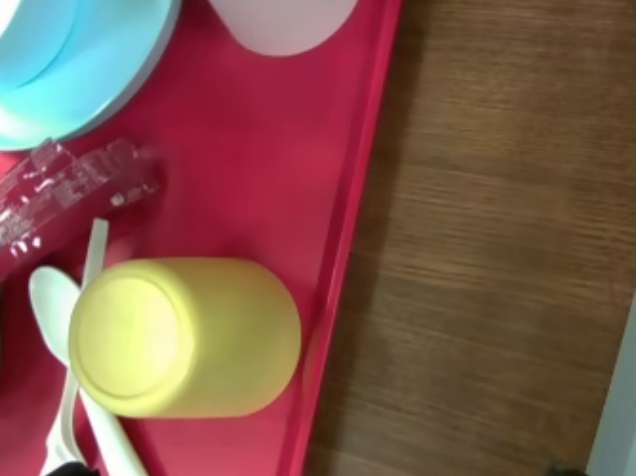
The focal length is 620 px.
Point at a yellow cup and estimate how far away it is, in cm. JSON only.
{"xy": [185, 328], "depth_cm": 21.3}
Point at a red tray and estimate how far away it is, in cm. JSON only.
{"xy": [258, 124], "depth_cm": 30.4}
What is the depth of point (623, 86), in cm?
25.6
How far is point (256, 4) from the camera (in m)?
0.264
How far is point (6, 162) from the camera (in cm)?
35.3
